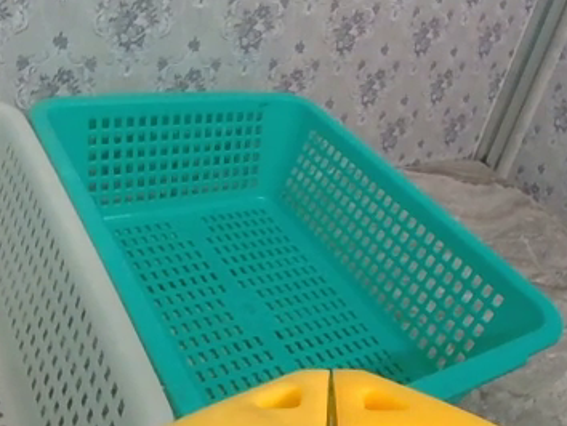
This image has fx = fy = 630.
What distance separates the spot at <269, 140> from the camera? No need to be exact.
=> 24 inches or so.
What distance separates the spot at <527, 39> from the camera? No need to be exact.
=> 31 inches or so.
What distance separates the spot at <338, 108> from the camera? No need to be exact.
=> 28 inches or so.
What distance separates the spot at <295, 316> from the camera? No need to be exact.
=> 20 inches or so.
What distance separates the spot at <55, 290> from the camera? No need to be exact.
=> 14 inches or so.
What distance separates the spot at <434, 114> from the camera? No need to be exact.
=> 31 inches or so.
